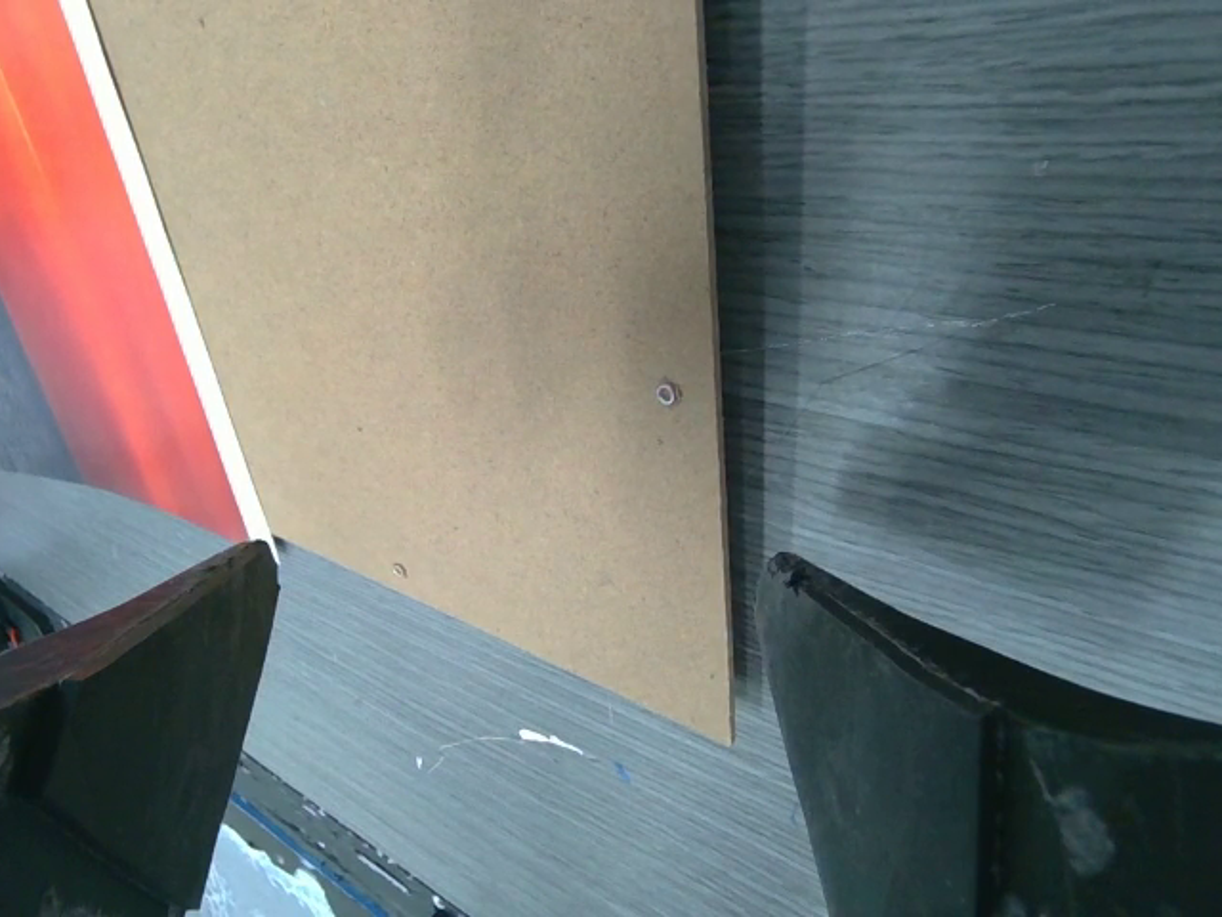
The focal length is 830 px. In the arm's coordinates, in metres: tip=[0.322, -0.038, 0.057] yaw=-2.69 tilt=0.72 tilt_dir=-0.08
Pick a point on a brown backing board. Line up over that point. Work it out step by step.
Brown backing board: pixel (428, 161)
Going straight down, the gripper lands at: (626, 476)
Gap right in the picture: about -0.053 m
Gap up in the picture: about 0.058 m
Picture right, in the arm's axes = (cos(yaw), sin(yaw)) = (cos(-2.69), sin(-2.69)) = (-0.900, -0.436)
Picture up, in the arm's axes = (-sin(yaw), cos(yaw)) = (0.436, -0.900)
Move = gap right * picture right + gap up * picture up = -0.053 * (-0.900, -0.436) + 0.058 * (0.436, -0.900) = (0.073, -0.029) m
New position = tip + move = (0.322, -0.038) + (0.073, -0.029) = (0.395, -0.067) m
Length of the move = sqrt(0.073^2 + (-0.029)^2) = 0.079 m
Lined up to begin with (within 0.02 m)? 0.079 >= 0.02, so no
